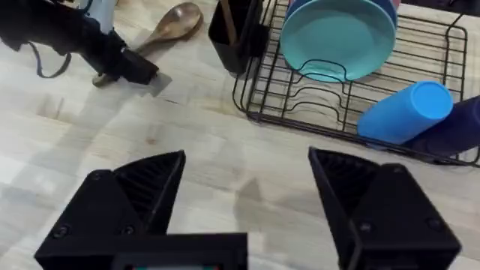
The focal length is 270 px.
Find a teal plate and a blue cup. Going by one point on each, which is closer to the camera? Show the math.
Teal plate: at (337, 32), depth ≈ 44.8 cm
Blue cup: at (412, 109), depth ≈ 34.0 cm
Depths: 34.0 < 44.8
Closer to the camera: blue cup
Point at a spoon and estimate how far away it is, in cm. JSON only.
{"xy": [178, 23], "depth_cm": 56.5}
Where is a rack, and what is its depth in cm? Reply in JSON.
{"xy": [292, 101], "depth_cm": 52.1}
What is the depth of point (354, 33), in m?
0.44
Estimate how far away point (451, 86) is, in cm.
51.5
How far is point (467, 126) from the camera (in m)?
0.34
